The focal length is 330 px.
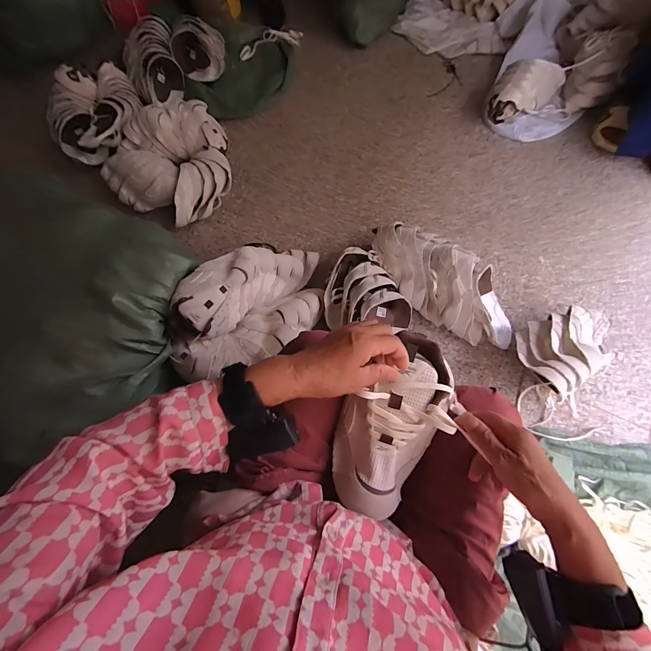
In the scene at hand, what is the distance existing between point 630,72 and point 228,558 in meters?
1.679

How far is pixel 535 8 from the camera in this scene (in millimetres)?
1217

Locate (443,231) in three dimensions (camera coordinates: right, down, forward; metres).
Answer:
(0.369, -0.295, 1.021)

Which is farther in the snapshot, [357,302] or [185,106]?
[185,106]

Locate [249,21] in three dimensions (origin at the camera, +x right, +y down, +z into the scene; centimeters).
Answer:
(-31.0, -124.2, 133.3)

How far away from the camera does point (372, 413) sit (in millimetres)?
409

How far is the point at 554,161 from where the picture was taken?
43.16 inches

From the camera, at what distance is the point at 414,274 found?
2.772 ft

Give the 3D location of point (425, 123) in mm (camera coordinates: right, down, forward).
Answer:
(369, -746, 1201)

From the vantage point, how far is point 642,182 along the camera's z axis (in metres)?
1.033

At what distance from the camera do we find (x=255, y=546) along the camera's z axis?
0.883 ft

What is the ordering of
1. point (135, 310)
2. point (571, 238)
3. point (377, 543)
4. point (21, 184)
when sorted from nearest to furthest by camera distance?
point (377, 543)
point (135, 310)
point (571, 238)
point (21, 184)

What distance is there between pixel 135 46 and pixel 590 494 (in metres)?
1.962

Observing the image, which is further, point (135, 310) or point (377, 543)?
point (135, 310)

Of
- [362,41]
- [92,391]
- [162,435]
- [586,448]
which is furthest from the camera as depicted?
[362,41]

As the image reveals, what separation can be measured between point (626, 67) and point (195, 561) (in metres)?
1.722

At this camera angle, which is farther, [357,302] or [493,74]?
[493,74]

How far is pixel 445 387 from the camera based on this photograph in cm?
40.4

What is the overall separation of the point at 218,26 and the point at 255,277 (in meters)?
1.216

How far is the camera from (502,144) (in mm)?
1120

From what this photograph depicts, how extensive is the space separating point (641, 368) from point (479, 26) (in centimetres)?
143.8

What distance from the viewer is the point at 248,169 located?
45.21 inches

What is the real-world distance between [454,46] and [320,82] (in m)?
0.562
